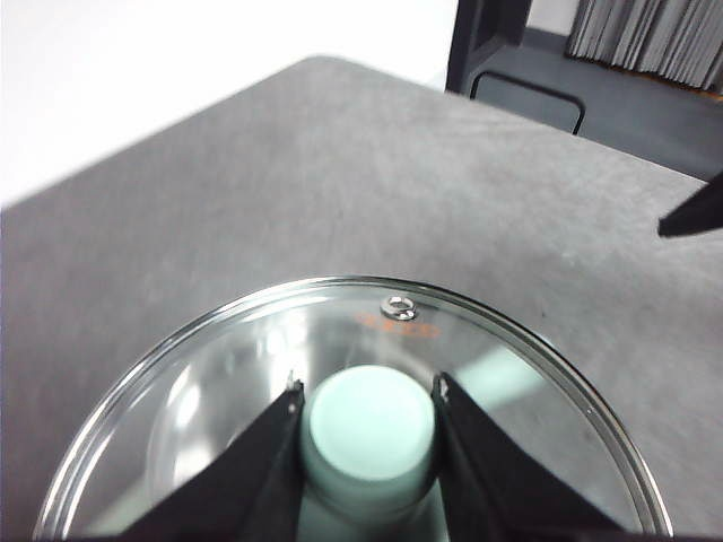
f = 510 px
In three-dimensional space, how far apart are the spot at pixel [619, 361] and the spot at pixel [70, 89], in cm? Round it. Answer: ~62cm
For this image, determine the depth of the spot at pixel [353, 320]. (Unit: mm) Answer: ~187mm
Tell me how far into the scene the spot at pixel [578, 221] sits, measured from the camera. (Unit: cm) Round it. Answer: ~62cm
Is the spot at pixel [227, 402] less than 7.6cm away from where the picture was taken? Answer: no
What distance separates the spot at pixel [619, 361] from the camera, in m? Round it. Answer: ~0.47m
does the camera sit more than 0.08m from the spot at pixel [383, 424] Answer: yes
